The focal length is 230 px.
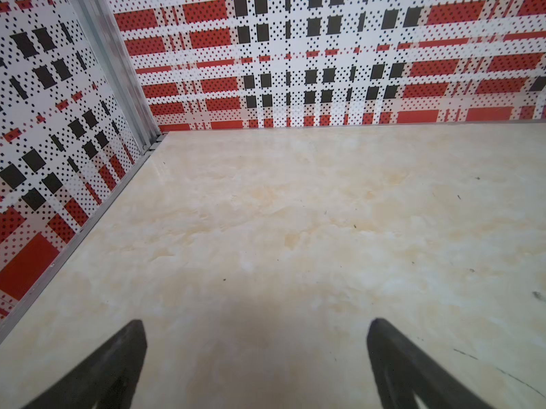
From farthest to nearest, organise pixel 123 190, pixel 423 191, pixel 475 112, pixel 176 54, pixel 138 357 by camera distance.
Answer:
1. pixel 475 112
2. pixel 176 54
3. pixel 123 190
4. pixel 423 191
5. pixel 138 357

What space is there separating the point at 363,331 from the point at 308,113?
0.36 metres

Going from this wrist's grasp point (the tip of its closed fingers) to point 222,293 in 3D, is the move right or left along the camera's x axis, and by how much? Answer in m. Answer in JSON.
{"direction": "left", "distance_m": 0.039}

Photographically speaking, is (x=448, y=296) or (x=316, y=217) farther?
(x=316, y=217)

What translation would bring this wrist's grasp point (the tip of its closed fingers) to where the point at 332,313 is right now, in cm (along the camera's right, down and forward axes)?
(5.7, 3.5, 10.0)

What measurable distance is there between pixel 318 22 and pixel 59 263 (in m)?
0.48

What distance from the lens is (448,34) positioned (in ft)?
1.19

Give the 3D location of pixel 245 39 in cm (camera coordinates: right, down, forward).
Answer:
(-4.6, -25.2, 36.8)

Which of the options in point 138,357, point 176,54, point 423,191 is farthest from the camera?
point 176,54

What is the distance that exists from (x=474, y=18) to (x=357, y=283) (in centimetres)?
40.3

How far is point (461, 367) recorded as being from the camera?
16.9cm

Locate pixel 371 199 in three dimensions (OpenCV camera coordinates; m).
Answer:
(0.116, -0.006, 0.287)

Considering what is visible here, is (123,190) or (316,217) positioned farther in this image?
(123,190)

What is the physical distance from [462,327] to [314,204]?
16.0 cm

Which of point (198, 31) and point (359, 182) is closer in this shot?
point (359, 182)

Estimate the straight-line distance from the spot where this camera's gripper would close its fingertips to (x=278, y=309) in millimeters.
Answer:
110

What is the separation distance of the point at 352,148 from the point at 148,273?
13.00 inches

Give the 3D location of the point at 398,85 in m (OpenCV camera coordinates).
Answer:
(0.210, -0.190, 0.409)

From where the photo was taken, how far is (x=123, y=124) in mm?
389

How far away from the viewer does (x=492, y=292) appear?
0.20 meters

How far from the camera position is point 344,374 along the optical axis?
0.548 ft

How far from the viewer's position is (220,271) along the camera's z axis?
0.743 feet

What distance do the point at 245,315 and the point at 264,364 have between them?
0.04m

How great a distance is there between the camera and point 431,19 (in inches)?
13.87

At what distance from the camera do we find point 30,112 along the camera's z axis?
0.25 metres

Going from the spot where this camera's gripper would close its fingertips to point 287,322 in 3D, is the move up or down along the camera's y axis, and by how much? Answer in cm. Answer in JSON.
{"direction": "down", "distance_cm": 4.2}

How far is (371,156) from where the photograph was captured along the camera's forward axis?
356 mm
